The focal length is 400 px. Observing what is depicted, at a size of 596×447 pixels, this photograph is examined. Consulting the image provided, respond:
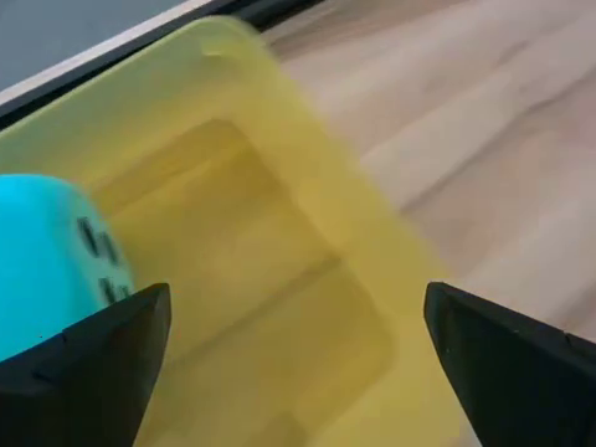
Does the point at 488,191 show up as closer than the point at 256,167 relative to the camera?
No

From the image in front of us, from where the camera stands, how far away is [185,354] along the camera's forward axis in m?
0.193

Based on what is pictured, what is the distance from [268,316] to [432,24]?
20.9 cm

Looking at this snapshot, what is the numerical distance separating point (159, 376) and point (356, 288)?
10.9 centimetres

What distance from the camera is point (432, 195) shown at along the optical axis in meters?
0.235

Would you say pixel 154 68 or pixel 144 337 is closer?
pixel 144 337

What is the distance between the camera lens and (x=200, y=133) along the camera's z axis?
0.220m

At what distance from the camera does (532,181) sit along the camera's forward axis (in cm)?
24.8

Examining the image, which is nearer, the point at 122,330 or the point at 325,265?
the point at 122,330

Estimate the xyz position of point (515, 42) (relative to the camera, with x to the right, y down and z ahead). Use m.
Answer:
(0.140, -0.116, 0.270)

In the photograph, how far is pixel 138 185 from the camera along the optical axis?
20.7 centimetres

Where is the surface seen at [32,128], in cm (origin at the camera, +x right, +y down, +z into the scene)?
(-10.3, -3.7, 14.7)

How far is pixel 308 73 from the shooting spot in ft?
0.790

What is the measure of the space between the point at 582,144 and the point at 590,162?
1.2 centimetres

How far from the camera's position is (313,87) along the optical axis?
23.9 centimetres

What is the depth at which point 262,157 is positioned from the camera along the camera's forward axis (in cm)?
22.4

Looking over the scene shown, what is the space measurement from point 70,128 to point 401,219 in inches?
6.74

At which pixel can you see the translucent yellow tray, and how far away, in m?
(273, 268), 0.211 m
